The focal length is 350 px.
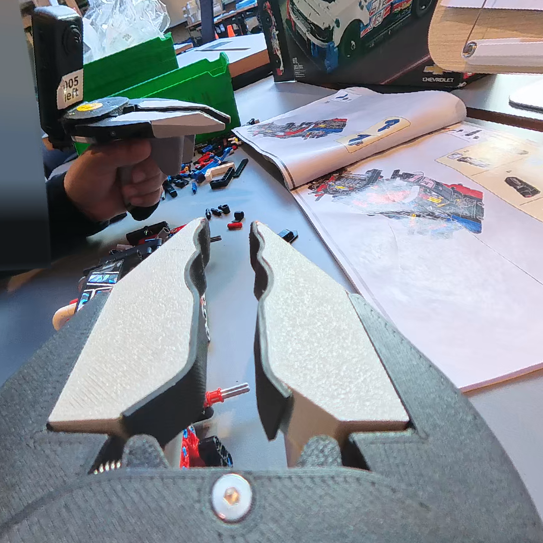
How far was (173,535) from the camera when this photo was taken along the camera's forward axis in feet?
0.151

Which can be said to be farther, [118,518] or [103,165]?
[103,165]

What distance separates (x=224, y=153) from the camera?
19.34 inches

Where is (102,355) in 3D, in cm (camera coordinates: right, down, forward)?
(-3.8, 1.8, 7.3)

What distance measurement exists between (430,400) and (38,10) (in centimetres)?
37.6

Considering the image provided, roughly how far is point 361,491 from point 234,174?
16.55 inches

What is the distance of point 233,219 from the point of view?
35.8 cm

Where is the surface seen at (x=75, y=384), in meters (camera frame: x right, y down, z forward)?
(-0.040, 0.022, 0.066)

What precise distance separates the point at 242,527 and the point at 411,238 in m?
0.244

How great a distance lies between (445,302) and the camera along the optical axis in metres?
0.215

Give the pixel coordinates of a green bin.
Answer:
(174, 86)

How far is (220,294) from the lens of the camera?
0.272 meters

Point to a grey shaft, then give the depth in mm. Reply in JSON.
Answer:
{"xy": [224, 393], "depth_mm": 184}

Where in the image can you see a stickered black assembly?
(103, 281)

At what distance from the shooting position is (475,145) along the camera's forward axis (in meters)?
0.333

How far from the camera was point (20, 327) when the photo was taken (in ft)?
1.008

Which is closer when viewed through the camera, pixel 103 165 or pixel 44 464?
pixel 44 464

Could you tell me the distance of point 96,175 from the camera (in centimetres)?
33.1

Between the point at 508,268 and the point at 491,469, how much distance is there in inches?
7.56
